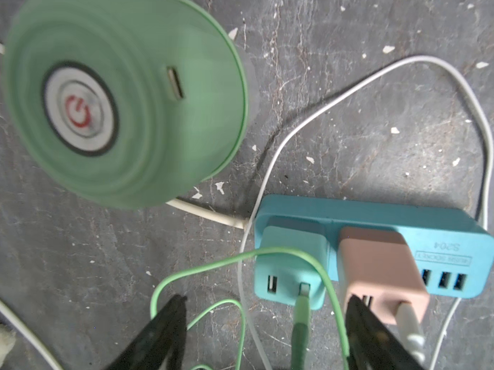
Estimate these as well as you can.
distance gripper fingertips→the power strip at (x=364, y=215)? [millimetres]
101
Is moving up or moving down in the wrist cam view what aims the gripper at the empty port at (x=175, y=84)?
up
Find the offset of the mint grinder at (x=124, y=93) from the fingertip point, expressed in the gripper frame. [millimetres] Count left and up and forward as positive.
[45, 75, 13]
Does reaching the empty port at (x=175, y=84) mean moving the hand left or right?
left
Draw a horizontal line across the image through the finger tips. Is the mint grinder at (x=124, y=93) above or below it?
above
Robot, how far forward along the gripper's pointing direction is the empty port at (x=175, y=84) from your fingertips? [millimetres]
13
